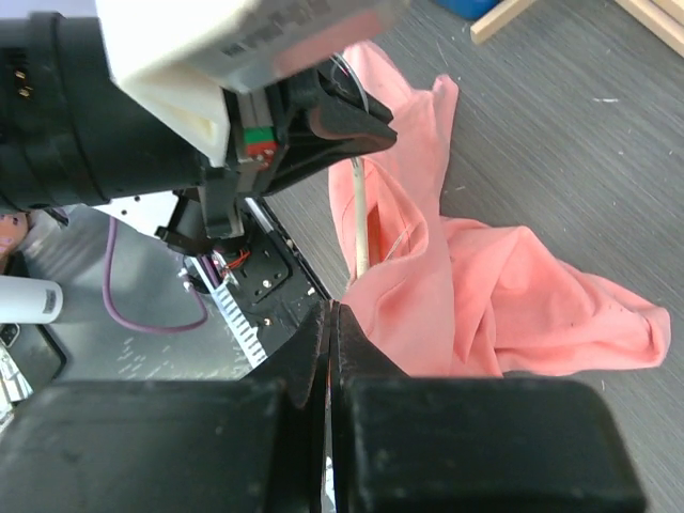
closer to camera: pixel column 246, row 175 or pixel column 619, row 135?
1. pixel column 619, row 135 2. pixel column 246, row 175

2

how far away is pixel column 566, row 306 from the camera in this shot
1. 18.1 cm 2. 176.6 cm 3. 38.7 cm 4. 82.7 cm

3

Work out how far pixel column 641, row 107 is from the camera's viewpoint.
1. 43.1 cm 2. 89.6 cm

1

